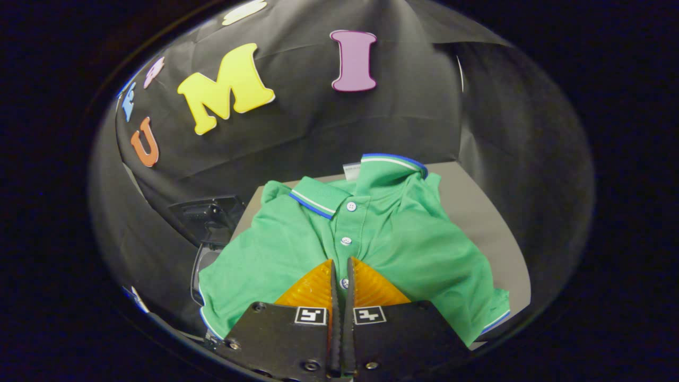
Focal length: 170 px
Quick one: depth of the grey tabletop at (477, 207)? No need to be exact.
18cm.
If I drew a straight line from the dark plastic appliance at (210, 218) to the spot at (201, 211), how long would it be? No need to be exact.
Around 3cm.
What distance separates the dark plastic appliance at (210, 218) from the camera? No need to be exact.
Its depth is about 34cm.
So is the spot at (428, 116) further from the camera than 110cm, would you say?
no
Find the depth of the spot at (209, 205). No need to be exact.
Maybe 32cm.
How far is the grey tabletop at (477, 207) from the spot at (227, 94)? No need to be exact.
About 75cm.
In terms of distance from the camera, does the spot at (201, 211) exceed the spot at (363, 268)?
yes
What distance separates the spot at (428, 116) from the spot at (293, 135)? No need to be exact.
49cm or so.
